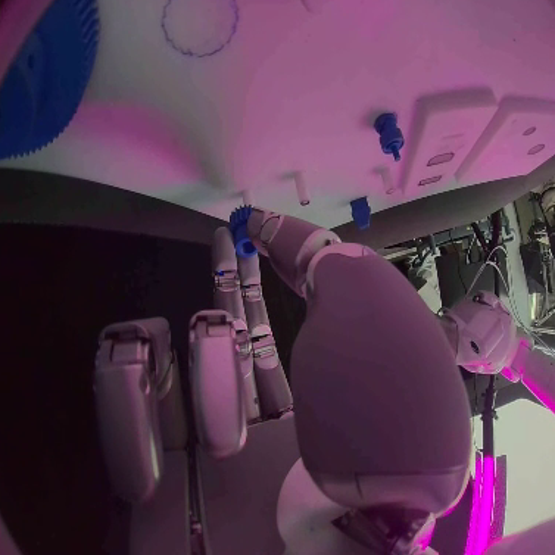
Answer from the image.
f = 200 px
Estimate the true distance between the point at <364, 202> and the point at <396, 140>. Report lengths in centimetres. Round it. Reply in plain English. It's about 10 centimeters.
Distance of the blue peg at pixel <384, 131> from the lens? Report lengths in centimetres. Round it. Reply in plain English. The depth is 10 centimeters.
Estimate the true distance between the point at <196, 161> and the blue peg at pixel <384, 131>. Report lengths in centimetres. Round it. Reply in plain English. Close to 11 centimeters.
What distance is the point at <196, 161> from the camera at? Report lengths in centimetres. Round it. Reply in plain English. The depth is 10 centimeters.
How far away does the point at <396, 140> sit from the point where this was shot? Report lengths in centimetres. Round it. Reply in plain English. It's roughly 9 centimeters from the lens.
